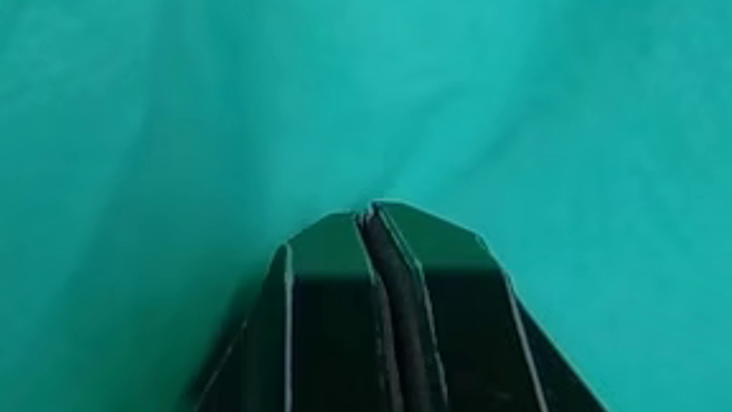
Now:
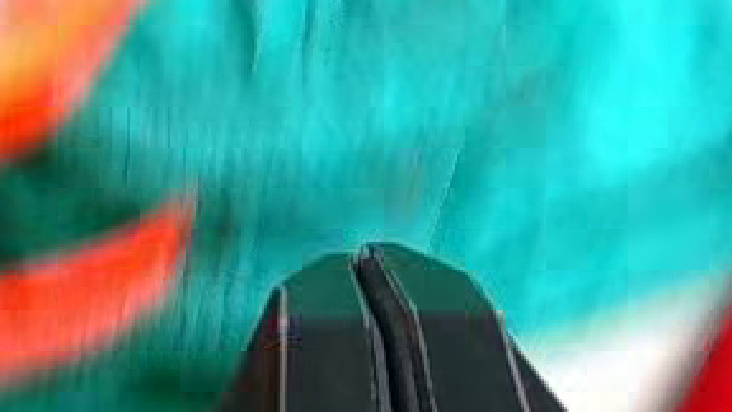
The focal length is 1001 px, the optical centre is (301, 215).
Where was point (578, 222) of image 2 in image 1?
out of view
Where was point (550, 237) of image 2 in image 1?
out of view
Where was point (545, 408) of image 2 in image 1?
on the gripper
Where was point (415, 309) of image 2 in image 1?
on the gripper
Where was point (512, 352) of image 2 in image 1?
on the gripper
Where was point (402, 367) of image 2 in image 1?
on the gripper
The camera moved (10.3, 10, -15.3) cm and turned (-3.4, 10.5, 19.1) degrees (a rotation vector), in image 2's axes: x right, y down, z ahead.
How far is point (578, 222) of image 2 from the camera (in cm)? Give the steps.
In image 1: out of view, so can't triangulate
Estimated depth ~ 15.9 cm
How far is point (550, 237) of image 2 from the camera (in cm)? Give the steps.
In image 1: out of view, so can't triangulate
Estimated depth ~ 15.7 cm
